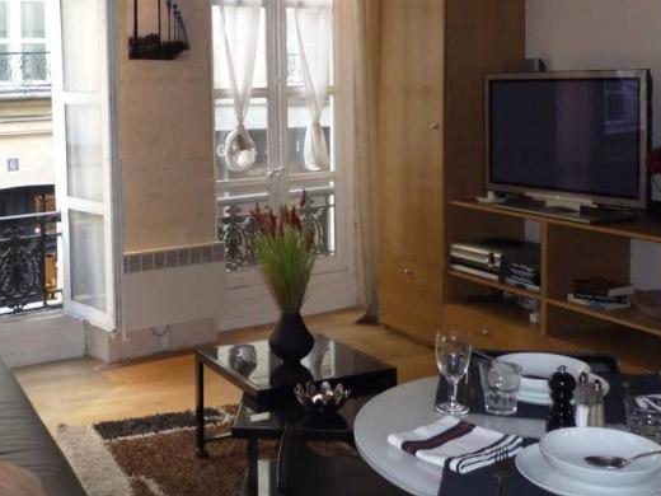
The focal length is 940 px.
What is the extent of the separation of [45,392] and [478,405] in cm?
293

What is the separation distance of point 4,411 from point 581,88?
2.78m

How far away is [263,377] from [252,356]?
0.25 meters

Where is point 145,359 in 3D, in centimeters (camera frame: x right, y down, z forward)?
(-98, 58, 495)

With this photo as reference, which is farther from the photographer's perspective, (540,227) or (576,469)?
(540,227)

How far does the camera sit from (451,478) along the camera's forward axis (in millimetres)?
1683

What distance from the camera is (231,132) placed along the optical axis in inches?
210

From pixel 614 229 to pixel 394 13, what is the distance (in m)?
1.80

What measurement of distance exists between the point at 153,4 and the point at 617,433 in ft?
11.7

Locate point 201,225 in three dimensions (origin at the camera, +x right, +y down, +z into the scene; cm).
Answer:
(-70, -12, 503)

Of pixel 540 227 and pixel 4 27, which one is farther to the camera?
pixel 4 27

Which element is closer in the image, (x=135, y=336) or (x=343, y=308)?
(x=135, y=336)

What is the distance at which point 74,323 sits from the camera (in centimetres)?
499

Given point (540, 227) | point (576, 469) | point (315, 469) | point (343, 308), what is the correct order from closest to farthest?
point (576, 469), point (315, 469), point (540, 227), point (343, 308)

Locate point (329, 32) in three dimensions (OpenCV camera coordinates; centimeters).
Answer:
(0, -130, 561)

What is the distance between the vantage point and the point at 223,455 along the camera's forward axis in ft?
11.9

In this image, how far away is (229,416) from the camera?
406 cm

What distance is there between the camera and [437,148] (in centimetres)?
486

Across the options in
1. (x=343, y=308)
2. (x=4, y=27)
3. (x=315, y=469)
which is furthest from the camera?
(x=4, y=27)

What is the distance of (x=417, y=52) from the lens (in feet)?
16.2

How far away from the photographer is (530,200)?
465 cm

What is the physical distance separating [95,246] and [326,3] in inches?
80.7

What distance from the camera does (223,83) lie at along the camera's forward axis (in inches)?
207
